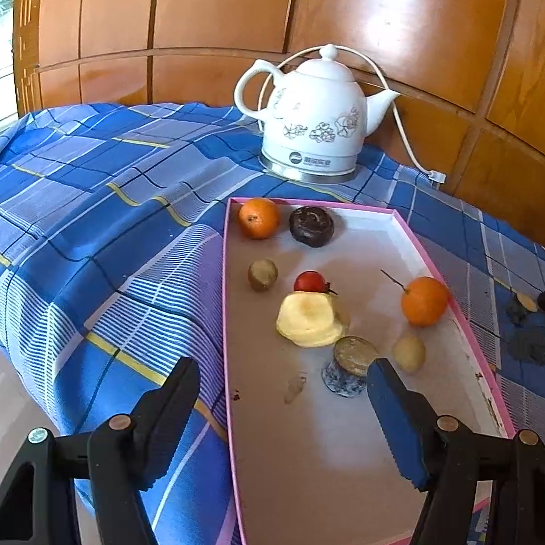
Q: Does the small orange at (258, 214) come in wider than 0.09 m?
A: no
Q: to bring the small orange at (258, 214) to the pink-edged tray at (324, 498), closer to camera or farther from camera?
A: closer
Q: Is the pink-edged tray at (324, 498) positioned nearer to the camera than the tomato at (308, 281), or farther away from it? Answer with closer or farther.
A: closer
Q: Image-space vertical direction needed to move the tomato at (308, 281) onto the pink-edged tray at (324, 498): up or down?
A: down
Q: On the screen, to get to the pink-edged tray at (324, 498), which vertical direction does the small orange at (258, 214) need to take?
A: down
